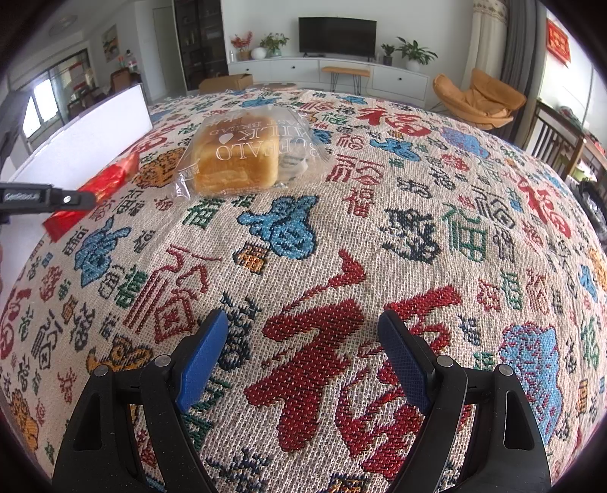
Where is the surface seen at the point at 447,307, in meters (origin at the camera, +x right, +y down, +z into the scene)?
(0.089, 0.034, 0.120)

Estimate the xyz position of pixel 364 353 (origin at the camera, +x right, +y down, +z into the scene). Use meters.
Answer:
(0.032, 0.052, 0.109)

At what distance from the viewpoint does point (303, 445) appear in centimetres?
8.0

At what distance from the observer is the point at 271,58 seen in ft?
6.735

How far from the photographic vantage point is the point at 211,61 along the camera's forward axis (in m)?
2.187

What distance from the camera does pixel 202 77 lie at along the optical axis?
7.865 feet

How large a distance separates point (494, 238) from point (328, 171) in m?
0.160

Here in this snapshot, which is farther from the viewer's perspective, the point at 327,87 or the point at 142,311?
the point at 327,87

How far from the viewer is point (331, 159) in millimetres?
220

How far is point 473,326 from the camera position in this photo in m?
0.111

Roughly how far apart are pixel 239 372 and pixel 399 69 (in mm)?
2763

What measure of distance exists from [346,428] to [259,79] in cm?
310.1

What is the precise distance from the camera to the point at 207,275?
5.49 inches

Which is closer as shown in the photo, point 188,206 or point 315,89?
point 188,206

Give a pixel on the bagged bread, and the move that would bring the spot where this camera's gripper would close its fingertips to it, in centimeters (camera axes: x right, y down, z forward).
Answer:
(243, 159), offset (-4.3, -10.3, 2.9)

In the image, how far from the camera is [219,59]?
2.147 meters

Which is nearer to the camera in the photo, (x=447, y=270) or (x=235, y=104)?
(x=447, y=270)

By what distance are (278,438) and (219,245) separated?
0.125 meters
